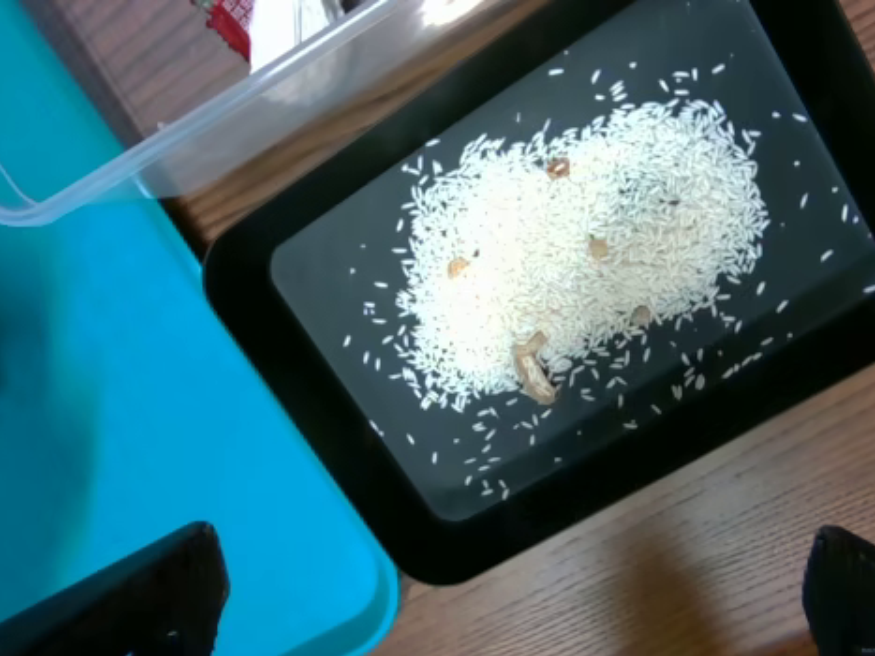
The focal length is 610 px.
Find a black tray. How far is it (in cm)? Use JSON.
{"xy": [285, 291], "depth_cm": 29.7}
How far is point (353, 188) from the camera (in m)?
0.281
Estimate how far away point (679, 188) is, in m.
0.273
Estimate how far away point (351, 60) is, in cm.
21.5
